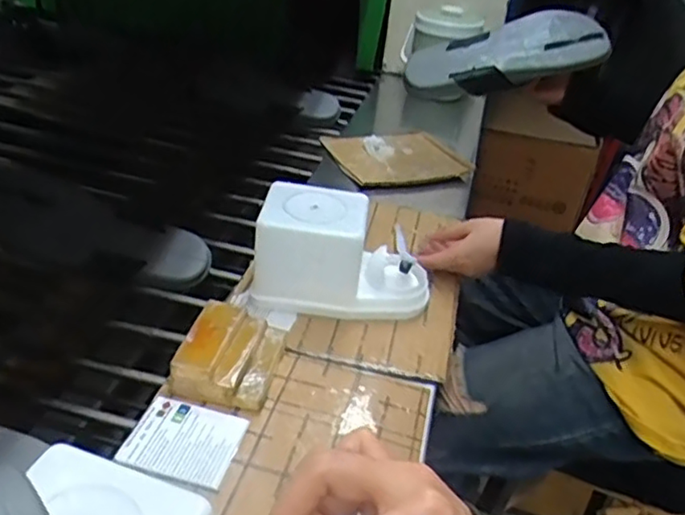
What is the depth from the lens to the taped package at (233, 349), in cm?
58.6
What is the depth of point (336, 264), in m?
0.641
